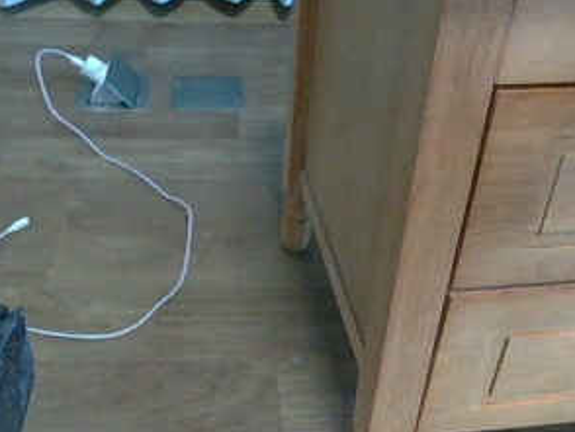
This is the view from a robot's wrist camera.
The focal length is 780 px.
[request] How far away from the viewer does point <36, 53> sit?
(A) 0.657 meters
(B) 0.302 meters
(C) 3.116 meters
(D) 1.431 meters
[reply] (D)
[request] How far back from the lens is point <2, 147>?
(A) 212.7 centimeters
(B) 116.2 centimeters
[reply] (B)
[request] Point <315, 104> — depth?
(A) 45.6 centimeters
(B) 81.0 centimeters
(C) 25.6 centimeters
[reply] (B)
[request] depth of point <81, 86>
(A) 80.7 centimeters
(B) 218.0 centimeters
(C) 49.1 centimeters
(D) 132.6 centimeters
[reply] (D)
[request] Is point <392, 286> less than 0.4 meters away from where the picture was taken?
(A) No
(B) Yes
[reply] (A)
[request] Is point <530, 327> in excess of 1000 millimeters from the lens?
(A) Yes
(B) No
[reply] (B)
